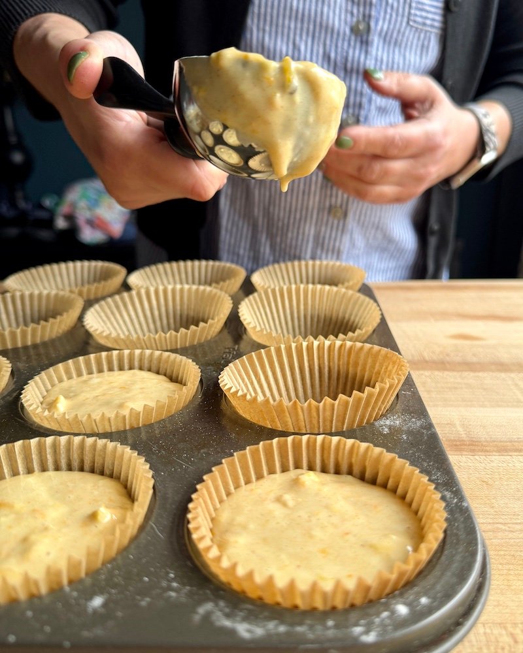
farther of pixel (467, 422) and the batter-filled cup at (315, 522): Pixel (467, 422)
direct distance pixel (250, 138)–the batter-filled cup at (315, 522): 11.5 centimeters
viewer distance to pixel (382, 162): 41.8 centimeters
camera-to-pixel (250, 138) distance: 28.9 centimeters
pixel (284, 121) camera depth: 28.5 centimeters
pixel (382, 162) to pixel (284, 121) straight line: 14.0 centimeters
